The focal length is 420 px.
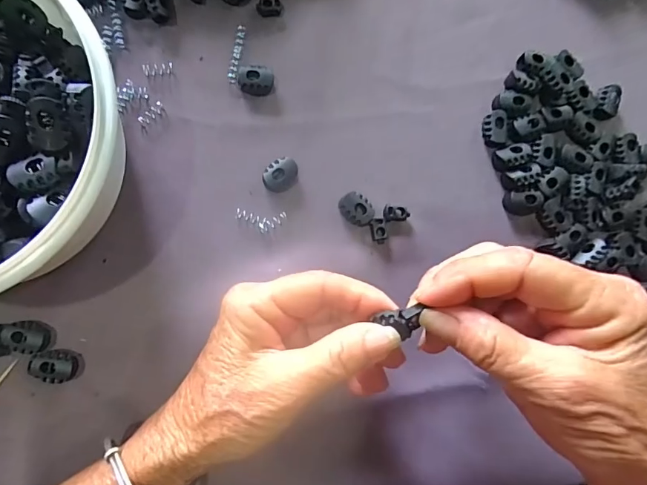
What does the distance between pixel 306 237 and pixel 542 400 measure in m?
0.144

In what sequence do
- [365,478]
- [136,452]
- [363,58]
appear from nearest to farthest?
[136,452], [365,478], [363,58]

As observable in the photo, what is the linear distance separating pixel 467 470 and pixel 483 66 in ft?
0.855

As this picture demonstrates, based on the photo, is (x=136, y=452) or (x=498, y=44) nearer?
(x=136, y=452)

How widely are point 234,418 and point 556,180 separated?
0.244m

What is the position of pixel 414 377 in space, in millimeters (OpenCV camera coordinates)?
(56, 86, 276)

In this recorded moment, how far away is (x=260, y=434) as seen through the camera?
185 mm

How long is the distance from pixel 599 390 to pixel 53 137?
23.9 cm

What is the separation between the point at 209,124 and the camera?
0.255 m

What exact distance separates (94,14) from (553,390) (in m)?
0.307

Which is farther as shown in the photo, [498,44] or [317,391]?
[498,44]

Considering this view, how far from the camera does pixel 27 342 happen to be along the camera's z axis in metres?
0.214

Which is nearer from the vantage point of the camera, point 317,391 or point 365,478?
point 317,391

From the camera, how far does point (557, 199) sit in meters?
0.288

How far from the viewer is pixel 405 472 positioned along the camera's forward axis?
25.6cm

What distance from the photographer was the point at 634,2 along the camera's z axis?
0.325 m

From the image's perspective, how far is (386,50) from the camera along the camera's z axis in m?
0.281

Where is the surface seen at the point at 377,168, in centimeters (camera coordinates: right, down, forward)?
(3.3, -4.7, 27.5)

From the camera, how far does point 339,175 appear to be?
26.9 cm

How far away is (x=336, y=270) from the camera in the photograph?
262 mm

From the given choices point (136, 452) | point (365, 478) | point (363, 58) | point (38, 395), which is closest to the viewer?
point (136, 452)

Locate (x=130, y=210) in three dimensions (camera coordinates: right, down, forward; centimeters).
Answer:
(-11.4, -1.9, 23.7)

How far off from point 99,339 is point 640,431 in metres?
0.255
